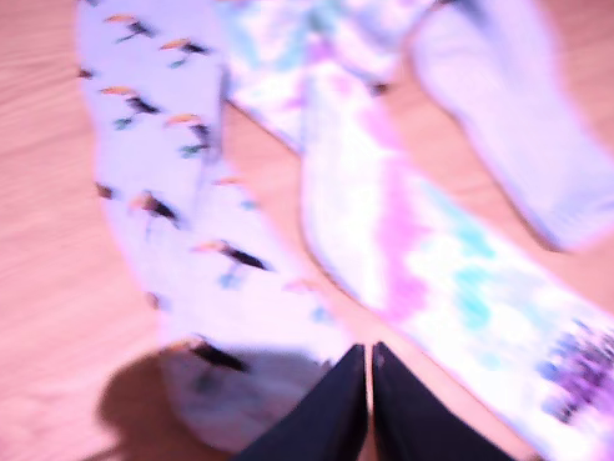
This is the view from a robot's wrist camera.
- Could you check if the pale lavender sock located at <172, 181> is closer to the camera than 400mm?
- yep
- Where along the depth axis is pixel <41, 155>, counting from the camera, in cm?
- Roughly 27.9cm from the viewpoint.
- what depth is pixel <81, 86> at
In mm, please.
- It's about 296mm away.
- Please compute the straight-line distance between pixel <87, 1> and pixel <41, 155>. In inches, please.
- ~3.9in
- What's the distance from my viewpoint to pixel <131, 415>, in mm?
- Its depth is about 228mm.
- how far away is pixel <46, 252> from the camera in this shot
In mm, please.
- 256mm from the camera.
